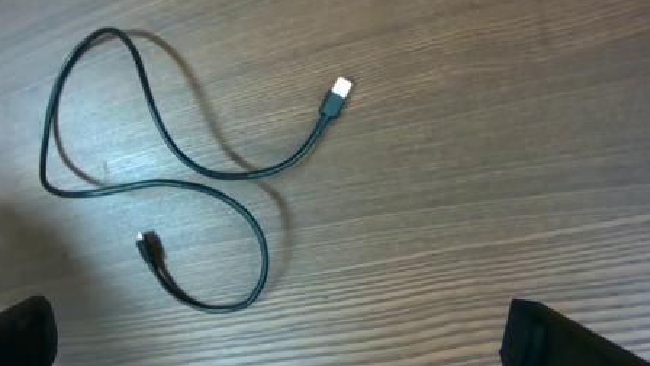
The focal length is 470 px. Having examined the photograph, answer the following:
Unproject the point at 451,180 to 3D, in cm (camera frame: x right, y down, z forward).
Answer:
(9.3, -0.2, 35.7)

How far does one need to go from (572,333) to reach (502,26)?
30.9cm

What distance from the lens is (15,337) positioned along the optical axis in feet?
0.26

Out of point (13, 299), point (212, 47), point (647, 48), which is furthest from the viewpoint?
point (13, 299)

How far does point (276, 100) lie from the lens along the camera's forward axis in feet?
1.25

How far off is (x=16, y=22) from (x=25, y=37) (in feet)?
0.06

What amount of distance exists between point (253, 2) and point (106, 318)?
1.014 ft

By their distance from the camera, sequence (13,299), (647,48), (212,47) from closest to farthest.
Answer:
1. (647,48)
2. (212,47)
3. (13,299)

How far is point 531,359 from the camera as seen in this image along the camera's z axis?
0.09m

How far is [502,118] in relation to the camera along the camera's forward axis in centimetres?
34.8

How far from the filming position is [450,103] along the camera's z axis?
354 millimetres

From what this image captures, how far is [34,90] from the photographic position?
1.397 feet

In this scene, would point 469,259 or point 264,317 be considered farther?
point 264,317

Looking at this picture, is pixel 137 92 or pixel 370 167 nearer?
pixel 370 167

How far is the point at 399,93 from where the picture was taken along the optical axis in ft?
1.18

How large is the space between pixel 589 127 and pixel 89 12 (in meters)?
0.43

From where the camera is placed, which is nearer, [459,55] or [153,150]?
[459,55]

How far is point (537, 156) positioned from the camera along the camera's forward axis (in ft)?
1.13

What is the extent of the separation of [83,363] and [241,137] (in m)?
0.26

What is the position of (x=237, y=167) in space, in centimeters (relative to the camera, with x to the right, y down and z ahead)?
(-7.4, -1.3, 38.9)

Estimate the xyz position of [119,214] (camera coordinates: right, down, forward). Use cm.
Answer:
(-18.5, 2.8, 41.3)

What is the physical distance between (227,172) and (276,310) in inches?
4.71

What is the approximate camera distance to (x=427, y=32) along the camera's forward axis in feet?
1.16
